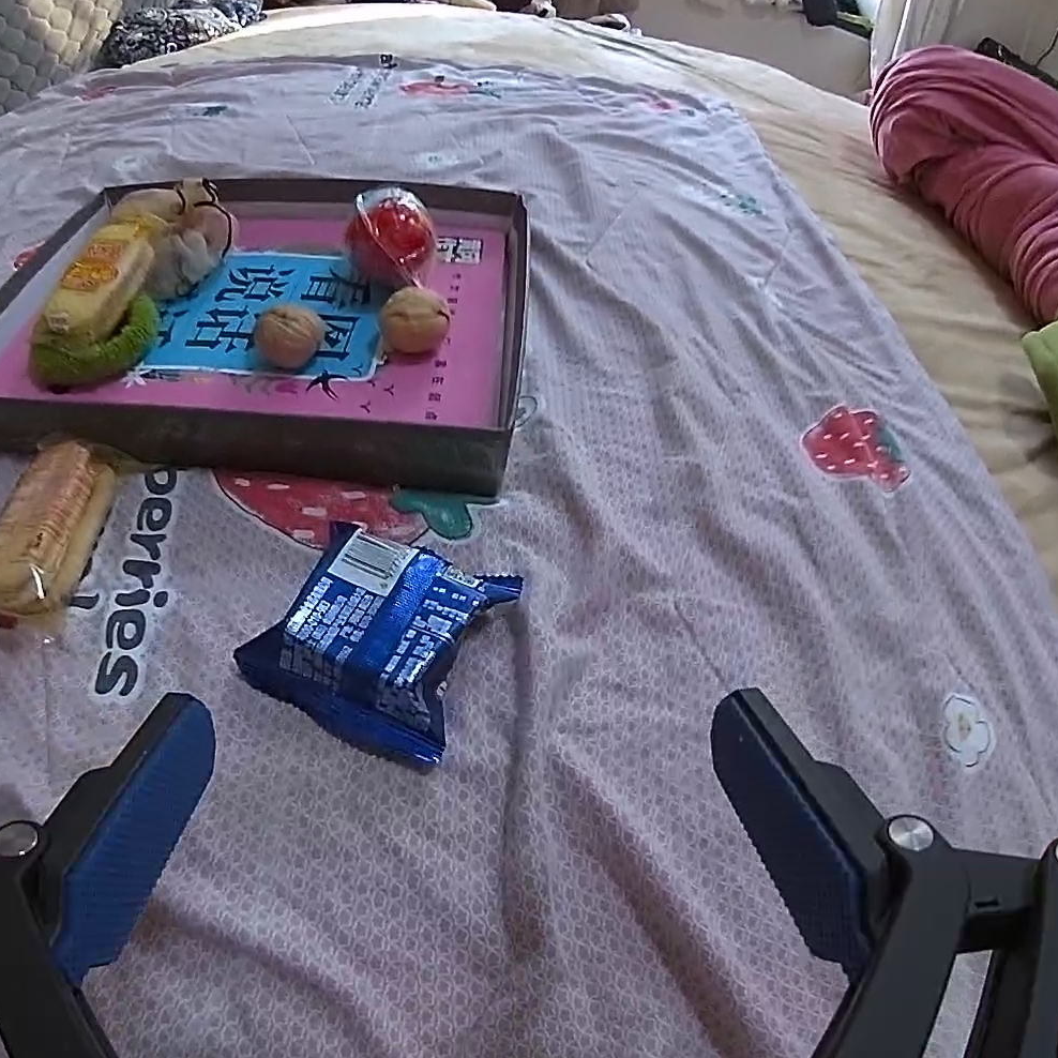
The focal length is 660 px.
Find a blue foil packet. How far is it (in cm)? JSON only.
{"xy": [363, 652], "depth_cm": 18.7}
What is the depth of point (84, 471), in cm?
23.2
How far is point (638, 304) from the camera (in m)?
0.351
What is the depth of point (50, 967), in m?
0.046
